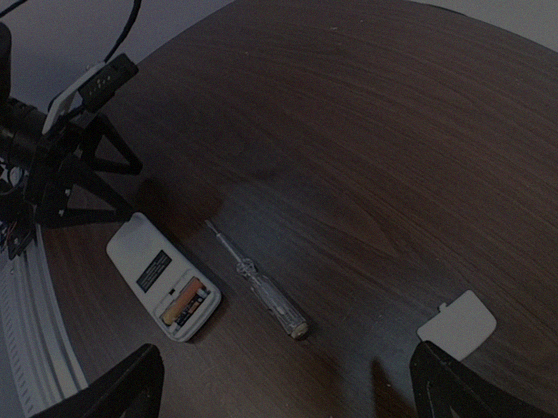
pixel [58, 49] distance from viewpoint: 16.9 in.
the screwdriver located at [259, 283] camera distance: 8.1 in.
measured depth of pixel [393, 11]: 15.6 in.
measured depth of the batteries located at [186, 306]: 8.0 in.
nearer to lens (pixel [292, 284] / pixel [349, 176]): Pixel [292, 284].
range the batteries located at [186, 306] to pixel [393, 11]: 20.2 in.
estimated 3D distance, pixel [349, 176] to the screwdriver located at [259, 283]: 4.6 in.
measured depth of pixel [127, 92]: 18.2 in.
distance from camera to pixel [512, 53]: 11.2 in.
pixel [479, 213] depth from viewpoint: 7.8 in.
